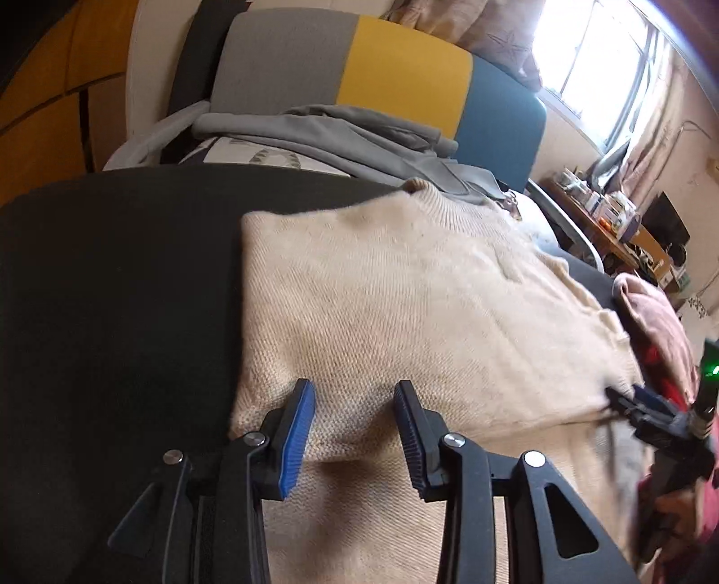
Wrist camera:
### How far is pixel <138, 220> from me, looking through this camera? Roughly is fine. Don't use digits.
Nineteen centimetres.

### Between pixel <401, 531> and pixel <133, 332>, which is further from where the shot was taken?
Pixel <133, 332>.

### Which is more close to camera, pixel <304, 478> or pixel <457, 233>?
Pixel <304, 478>.

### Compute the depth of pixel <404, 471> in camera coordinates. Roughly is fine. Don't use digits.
Eleven centimetres.

